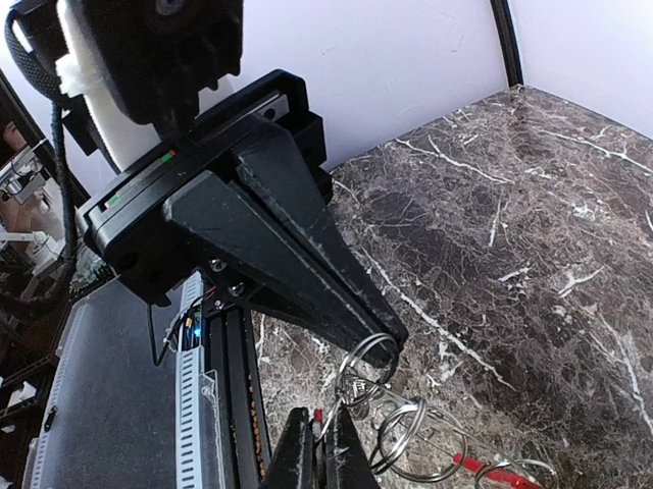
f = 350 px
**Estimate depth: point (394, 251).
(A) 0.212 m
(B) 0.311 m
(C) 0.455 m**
C

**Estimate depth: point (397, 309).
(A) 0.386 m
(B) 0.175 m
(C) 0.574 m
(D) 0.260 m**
A

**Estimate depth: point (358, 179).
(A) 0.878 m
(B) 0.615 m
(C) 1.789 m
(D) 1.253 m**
B

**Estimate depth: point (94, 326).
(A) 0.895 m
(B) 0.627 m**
B

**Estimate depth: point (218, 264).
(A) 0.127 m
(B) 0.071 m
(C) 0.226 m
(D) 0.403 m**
A

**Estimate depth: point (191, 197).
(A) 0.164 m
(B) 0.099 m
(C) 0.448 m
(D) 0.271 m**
B

